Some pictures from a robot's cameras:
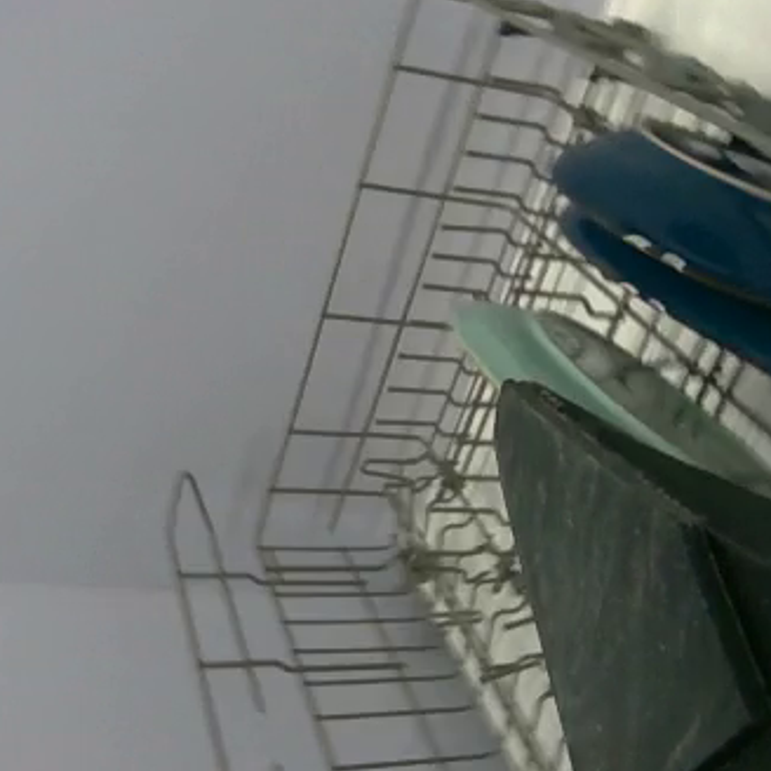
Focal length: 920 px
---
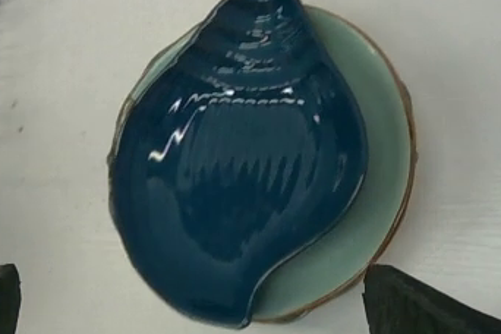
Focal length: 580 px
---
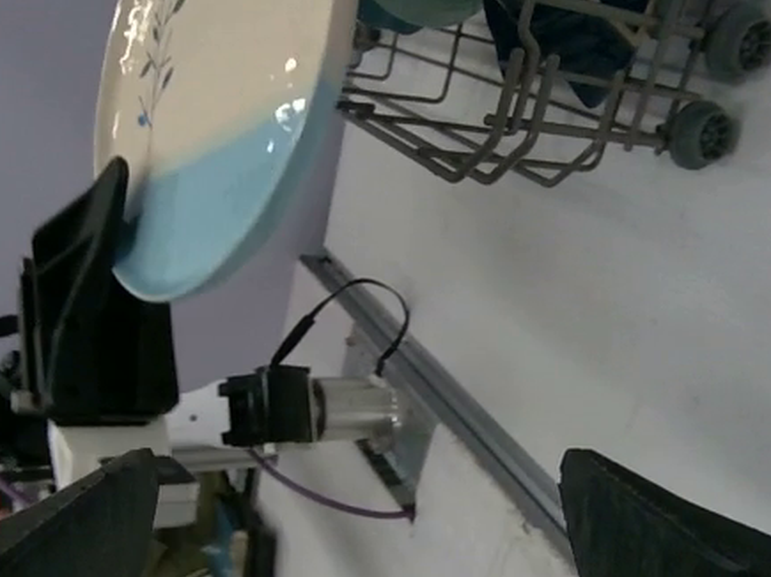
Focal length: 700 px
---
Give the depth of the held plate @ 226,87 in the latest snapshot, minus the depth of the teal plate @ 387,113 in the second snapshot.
-54 mm.

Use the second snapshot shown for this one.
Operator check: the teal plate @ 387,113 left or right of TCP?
Right.

